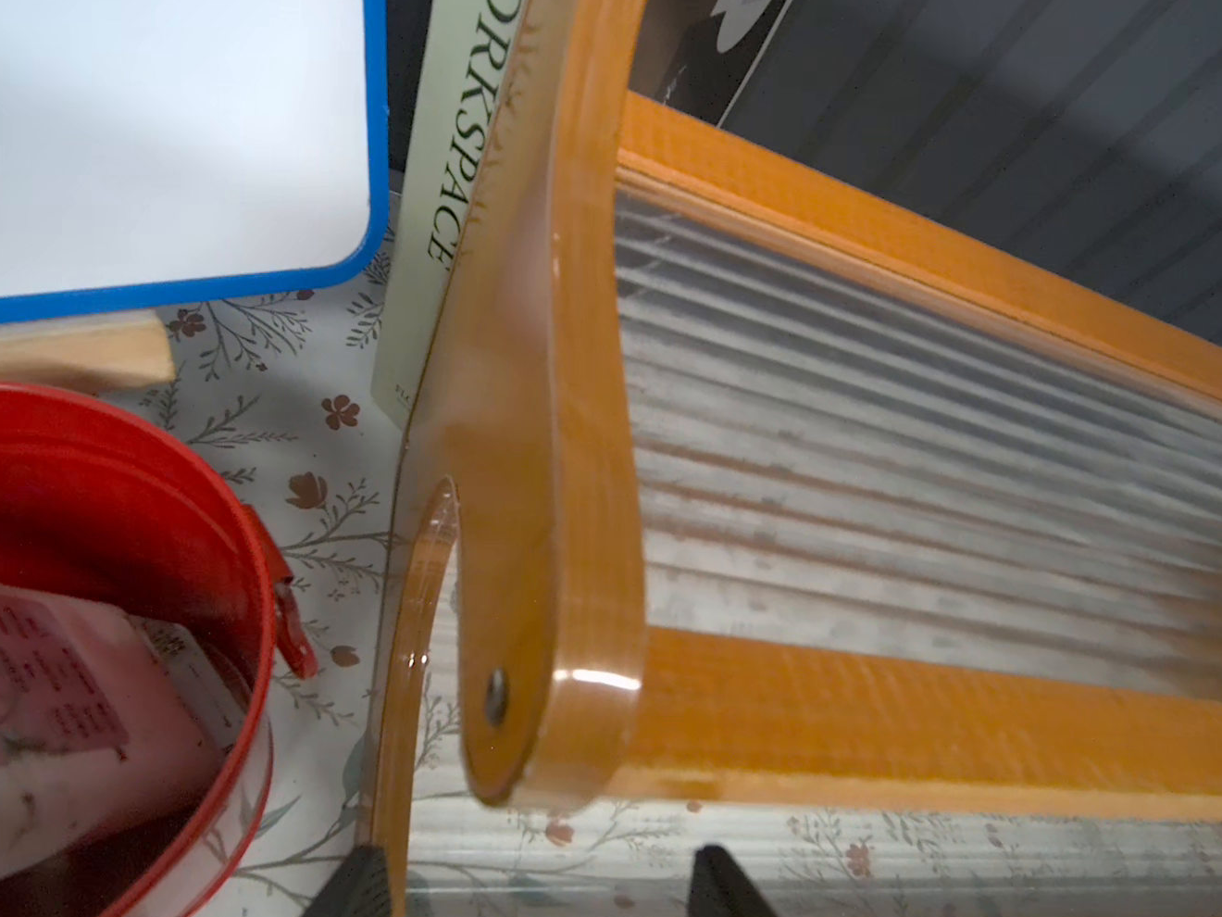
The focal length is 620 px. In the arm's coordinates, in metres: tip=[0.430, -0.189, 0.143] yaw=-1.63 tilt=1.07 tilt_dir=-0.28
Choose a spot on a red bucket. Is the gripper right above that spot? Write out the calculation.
Red bucket: at (20, 486)
Where the gripper would land: (382, 906)
Offset right in the image: about -0.102 m
Offset up in the image: about 0.070 m
Image right, in the arm's axes = (cos(yaw), sin(yaw)) = (cos(-1.63), sin(-1.63)) = (-0.059, -0.998)
Image up, in the arm's axes = (-sin(yaw), cos(yaw)) = (0.998, -0.059)
Move = offset right * image right + offset up * image up = -0.102 * (-0.059, -0.998) + 0.070 * (0.998, -0.059) = (0.076, 0.098) m
New position = tip + move = (0.430, -0.189) + (0.076, 0.098) = (0.506, -0.091) m
Length of the move = sqrt(0.076^2 + 0.098^2) = 0.124 m
Lined up (within 0.02 m)? 0.124 >= 0.02, so no
